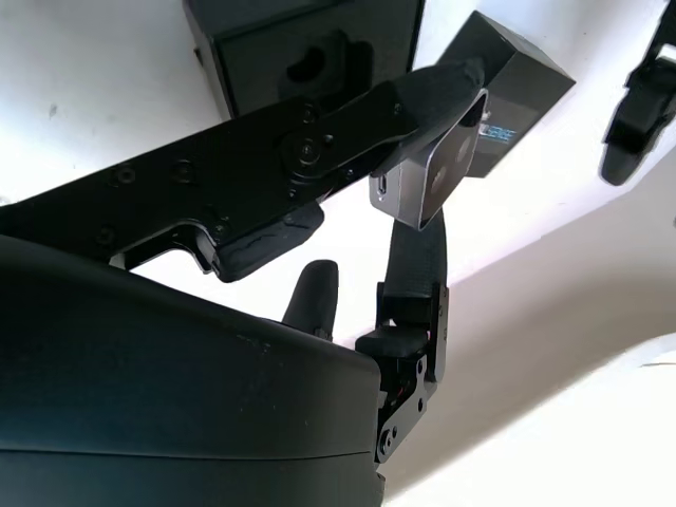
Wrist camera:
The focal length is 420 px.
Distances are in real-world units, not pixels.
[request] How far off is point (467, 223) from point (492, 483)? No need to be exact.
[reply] 44 cm
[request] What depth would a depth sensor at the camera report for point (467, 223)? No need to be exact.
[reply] 52 cm
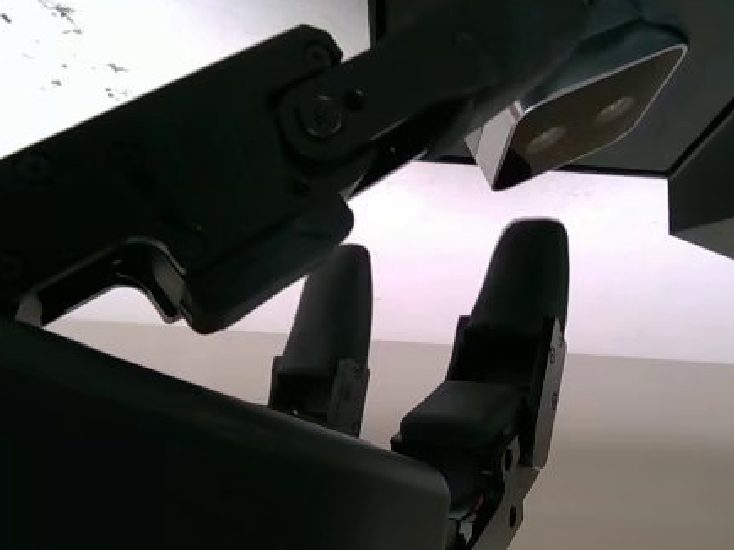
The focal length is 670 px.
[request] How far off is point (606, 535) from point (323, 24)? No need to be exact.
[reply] 66 cm
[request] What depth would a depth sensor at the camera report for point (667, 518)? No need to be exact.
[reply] 68 cm
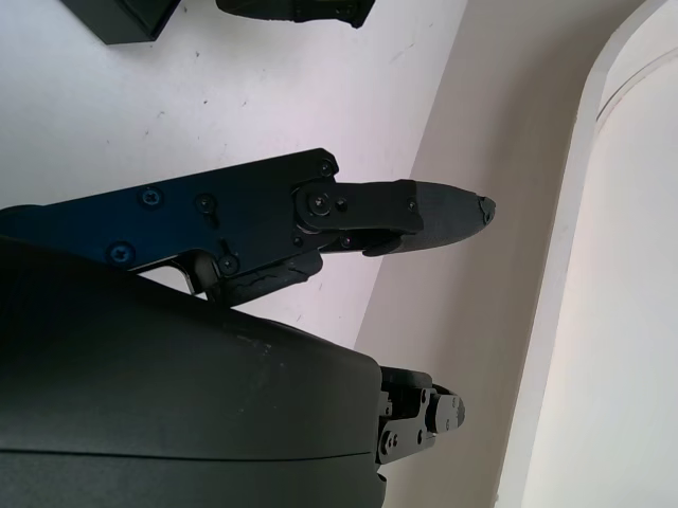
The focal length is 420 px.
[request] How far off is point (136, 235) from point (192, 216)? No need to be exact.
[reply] 1 cm
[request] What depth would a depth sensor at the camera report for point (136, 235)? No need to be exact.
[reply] 7 cm
